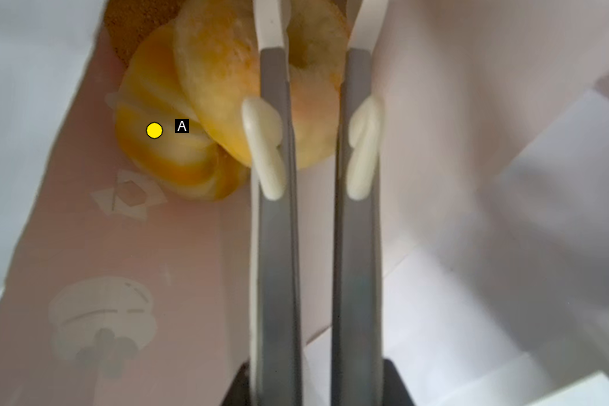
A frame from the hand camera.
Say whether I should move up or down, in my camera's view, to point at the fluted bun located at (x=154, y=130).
Up
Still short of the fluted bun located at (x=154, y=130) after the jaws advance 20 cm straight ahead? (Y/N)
N
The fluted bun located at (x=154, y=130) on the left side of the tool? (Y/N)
Y
